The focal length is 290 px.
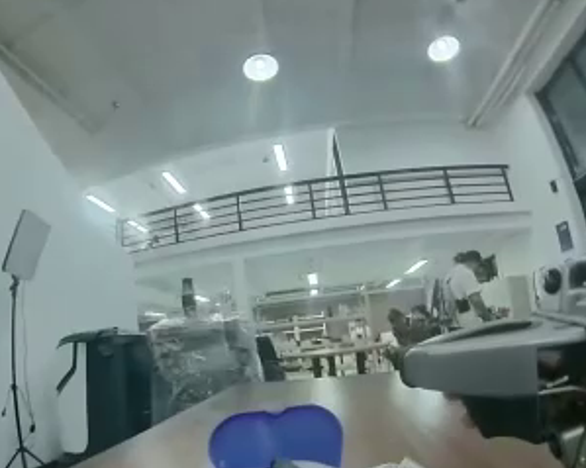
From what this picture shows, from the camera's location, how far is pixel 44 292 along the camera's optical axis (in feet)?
6.08

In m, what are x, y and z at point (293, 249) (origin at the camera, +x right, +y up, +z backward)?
(0.003, -0.260, -5.119)

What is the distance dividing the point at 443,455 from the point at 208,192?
7.38m

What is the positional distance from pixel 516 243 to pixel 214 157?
664.3cm

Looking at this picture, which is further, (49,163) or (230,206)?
(230,206)

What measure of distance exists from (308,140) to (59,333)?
5931 mm

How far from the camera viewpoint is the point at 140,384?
1.67 meters

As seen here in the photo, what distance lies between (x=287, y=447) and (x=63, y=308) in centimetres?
269.4

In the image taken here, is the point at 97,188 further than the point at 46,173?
Yes

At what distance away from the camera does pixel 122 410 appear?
4.709 ft

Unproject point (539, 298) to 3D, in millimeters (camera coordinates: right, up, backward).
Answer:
(4502, -879, -4543)

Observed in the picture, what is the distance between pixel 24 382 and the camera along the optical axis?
4.377ft

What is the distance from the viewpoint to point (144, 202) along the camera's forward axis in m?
7.57

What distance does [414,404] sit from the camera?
0.47 m

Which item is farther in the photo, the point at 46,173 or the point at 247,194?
the point at 247,194

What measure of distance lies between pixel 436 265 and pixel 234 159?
500.4 cm

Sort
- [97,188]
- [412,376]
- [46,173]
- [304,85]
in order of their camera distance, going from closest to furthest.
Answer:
[412,376], [46,173], [304,85], [97,188]

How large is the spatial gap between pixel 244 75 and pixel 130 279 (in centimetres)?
402.8

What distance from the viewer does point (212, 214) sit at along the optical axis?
19.205ft

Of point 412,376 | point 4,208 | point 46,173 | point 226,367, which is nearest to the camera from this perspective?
point 412,376

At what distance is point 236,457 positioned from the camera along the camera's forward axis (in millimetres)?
161

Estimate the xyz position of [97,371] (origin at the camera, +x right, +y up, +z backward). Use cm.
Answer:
(-124.4, -80.2, -149.1)

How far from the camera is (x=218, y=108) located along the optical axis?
5.71 meters
